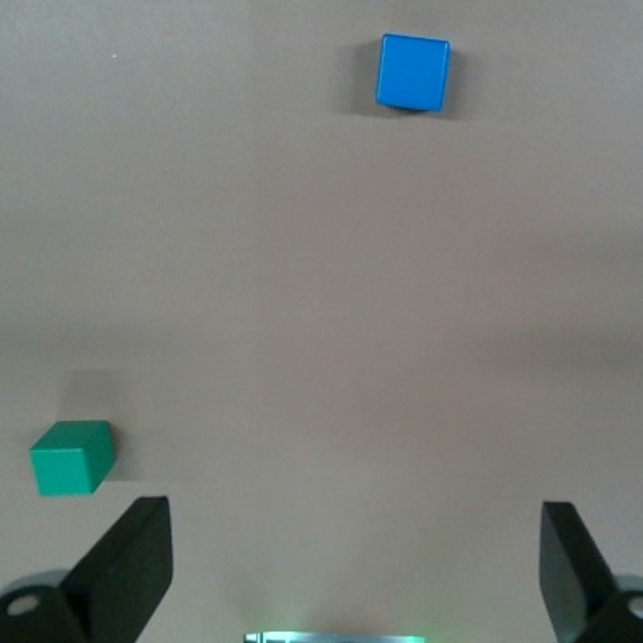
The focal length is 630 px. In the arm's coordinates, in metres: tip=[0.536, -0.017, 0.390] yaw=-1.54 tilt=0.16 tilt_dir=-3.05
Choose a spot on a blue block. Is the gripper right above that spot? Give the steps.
Blue block: at (412, 66)
Spot straight below the gripper: (381, 232)
Offset right in the image: about 0.026 m
Offset up in the image: about 0.132 m
Image right, in the arm's axes = (cos(yaw), sin(yaw)) = (cos(-1.54), sin(-1.54)) = (0.031, -1.000)
Image up, in the arm's axes = (-sin(yaw), cos(yaw)) = (1.000, 0.031)
Move = offset right * image right + offset up * image up = 0.026 * (0.031, -1.000) + 0.132 * (1.000, 0.031) = (0.133, -0.022) m
Goal = tip + move = (0.536, -0.017) + (0.133, -0.022) = (0.669, -0.039) m
Distance to move = sqrt(0.133^2 + (-0.022)^2) = 0.135 m
Lined up (within 0.02 m)? 0.135 >= 0.02, so no
